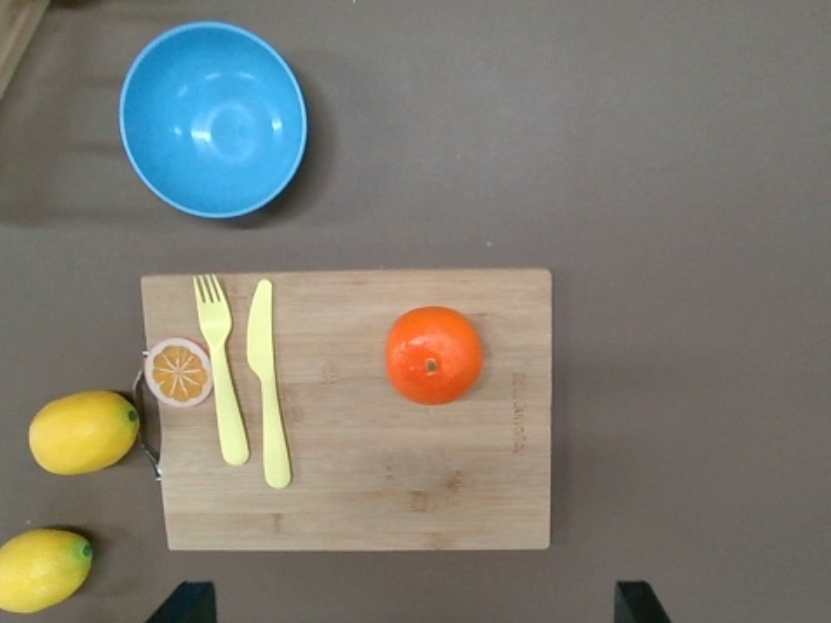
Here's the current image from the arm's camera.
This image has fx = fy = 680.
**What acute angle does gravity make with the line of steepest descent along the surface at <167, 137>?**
~42 degrees

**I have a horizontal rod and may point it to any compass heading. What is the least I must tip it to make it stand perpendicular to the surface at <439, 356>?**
~85 degrees

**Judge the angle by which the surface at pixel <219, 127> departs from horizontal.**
~7 degrees

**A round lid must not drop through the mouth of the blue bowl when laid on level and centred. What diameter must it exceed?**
~12.4 centimetres

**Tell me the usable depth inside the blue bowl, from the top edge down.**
~4.2 centimetres

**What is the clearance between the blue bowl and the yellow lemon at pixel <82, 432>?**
~16.1 centimetres

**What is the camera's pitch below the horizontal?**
~81 degrees

